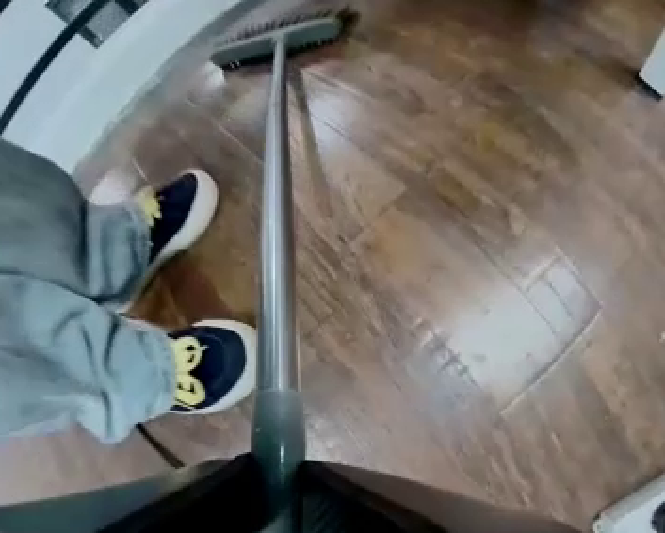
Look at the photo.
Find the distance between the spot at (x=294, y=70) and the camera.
45.5 cm.
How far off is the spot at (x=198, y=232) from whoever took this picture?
39.1 cm.
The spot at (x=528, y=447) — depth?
23.4 cm.
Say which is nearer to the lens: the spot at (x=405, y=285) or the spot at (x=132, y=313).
The spot at (x=405, y=285).
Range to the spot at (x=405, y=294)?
31.1 cm.
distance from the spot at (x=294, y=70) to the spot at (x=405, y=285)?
40.7 cm.
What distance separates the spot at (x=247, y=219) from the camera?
38.6 cm.
